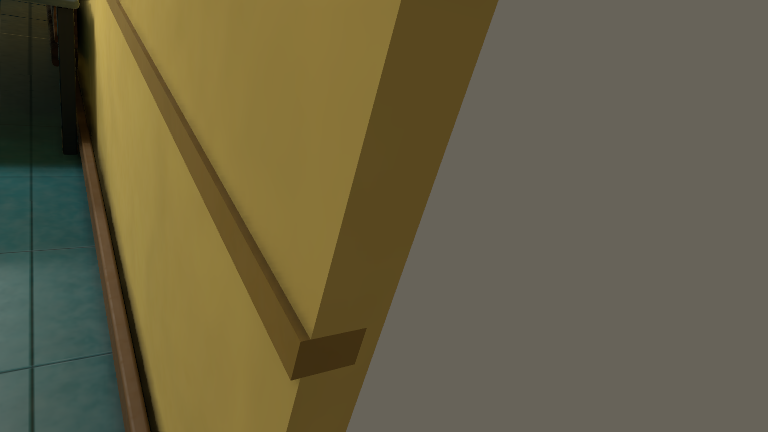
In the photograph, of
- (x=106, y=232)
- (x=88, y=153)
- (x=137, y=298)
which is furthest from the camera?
(x=88, y=153)

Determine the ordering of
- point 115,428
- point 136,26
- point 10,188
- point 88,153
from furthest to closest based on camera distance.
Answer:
point 88,153 > point 10,188 > point 115,428 > point 136,26

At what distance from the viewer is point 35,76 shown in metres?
3.000

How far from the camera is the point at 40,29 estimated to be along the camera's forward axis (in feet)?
12.460

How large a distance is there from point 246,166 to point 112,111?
1368 millimetres

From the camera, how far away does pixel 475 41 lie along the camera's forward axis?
1.152 ft

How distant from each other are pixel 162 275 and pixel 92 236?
3.456 feet

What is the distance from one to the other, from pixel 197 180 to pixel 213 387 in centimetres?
30.9

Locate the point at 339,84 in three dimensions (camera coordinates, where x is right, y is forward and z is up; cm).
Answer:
(-3.4, 37.3, 10.1)

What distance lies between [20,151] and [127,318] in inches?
49.15

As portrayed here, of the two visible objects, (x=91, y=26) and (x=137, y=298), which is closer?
(x=137, y=298)

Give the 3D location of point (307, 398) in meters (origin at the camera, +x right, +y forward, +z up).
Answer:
(-0.076, 0.484, -0.182)

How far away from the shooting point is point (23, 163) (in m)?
2.154

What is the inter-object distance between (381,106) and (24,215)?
80.59 inches

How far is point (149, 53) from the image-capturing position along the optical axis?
1028mm

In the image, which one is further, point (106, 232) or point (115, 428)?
point (106, 232)

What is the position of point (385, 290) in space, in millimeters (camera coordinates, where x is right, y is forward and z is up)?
(1, 454, -70)

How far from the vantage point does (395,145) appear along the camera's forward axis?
36.5 centimetres

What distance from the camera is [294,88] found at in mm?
440

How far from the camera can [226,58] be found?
0.599 meters

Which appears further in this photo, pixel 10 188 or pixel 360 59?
pixel 10 188

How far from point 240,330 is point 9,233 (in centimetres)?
164.0

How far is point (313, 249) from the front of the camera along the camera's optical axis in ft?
1.390
